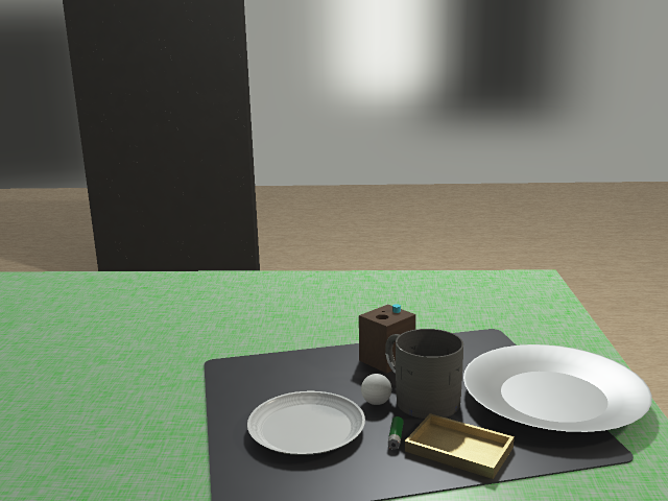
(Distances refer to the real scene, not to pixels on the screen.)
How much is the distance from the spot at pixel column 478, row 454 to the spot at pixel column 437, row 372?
10.9 cm

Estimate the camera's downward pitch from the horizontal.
17°

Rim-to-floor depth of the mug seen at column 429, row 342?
7.7 cm

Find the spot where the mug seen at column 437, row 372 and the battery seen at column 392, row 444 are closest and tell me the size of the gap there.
2.8 cm

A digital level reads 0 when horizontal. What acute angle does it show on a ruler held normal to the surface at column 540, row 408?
90°

